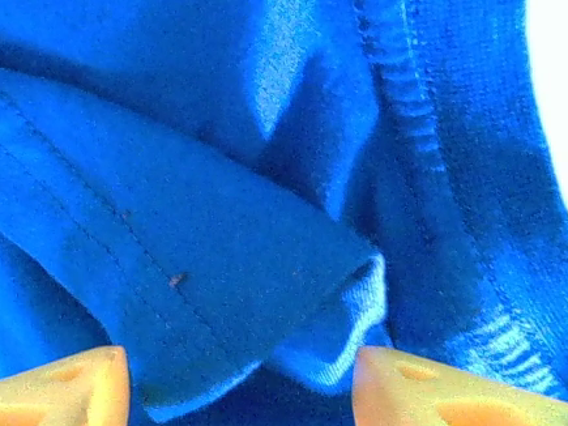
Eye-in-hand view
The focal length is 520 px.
- So how far is the point at (354, 320) from the point at (165, 51)?
1. 2.4 inches
2. 0.8 inches
3. 1.7 inches
4. 1.1 inches
- 1. 2.4 inches
- So how far is the point at (137, 107) from the point at (414, 378)?
1. 4.7 inches
2. 0.9 inches
3. 2.7 inches
4. 1.6 inches
- 3. 2.7 inches
- So how far is the point at (350, 322) from the point at (247, 243)?
- 0.9 inches
- Would you say the point at (354, 320) sits under 2 inches away from the camera?
1. Yes
2. No
- 2. No
- The point at (414, 378) is how far from the camera?
1. 1.8 inches
2. 0.5 inches
3. 1.0 inches
4. 3.2 inches
- 4. 3.2 inches
- checking depth order, the point at (438, 396) or the point at (137, 107) nearer the camera?
1. the point at (438, 396)
2. the point at (137, 107)
- 1. the point at (438, 396)
- Say the depth of the point at (247, 243).
1. 6.4 inches
2. 3.6 inches
3. 19.9 inches
4. 11.3 inches
- 2. 3.6 inches
